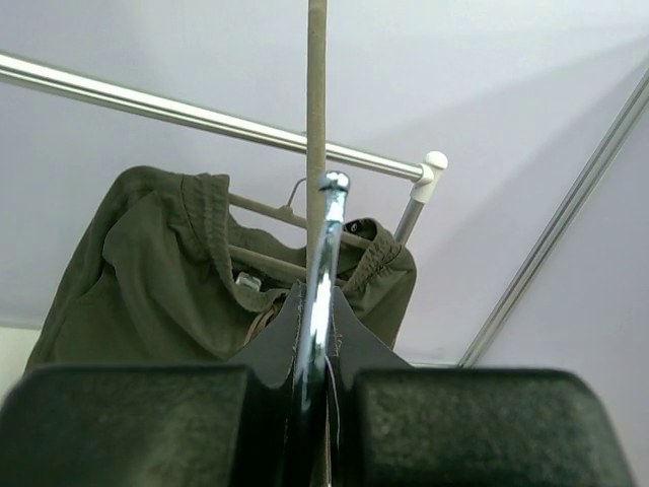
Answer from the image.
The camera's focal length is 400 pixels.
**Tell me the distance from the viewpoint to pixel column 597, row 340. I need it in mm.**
Roughly 829 mm.

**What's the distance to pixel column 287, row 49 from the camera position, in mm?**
Roughly 620 mm.

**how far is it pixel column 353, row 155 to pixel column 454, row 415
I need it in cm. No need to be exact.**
Roughly 40 cm.

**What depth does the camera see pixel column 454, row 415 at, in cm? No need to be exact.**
Roughly 3 cm.

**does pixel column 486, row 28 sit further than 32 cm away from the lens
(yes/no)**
Yes.

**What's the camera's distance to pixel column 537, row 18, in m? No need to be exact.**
Roughly 0.70 m.

